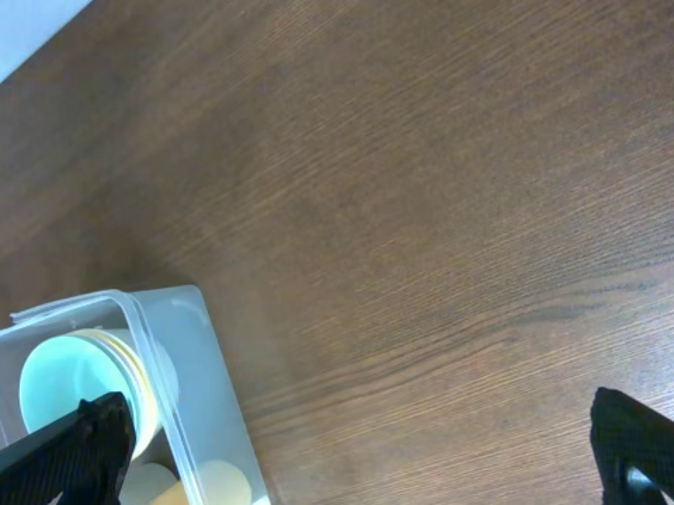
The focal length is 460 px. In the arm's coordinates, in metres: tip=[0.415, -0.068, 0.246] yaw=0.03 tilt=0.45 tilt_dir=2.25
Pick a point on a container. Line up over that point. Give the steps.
Container: at (163, 316)
Going straight down, the gripper lands at: (450, 274)
Error right in the image ≈ -0.203 m
Error up in the image ≈ -0.032 m
Image right, in the arm's axes = (cos(yaw), sin(yaw)) = (cos(0.03), sin(0.03)) = (1.000, 0.030)
Image up, in the arm's axes = (-sin(yaw), cos(yaw)) = (-0.030, 1.000)
Move = error right · image right + error up · image up = -0.203 · (1.000, 0.030) + (-0.032) · (-0.030, 1.000) = (-0.202, -0.038) m
New position = tip + move = (0.415, -0.068) + (-0.202, -0.038) = (0.213, -0.106) m
Distance to move = √((-0.202)² + (-0.038)²) = 0.206 m
Lined up already (within 0.02 m)? 0.206 ≥ 0.02, so no
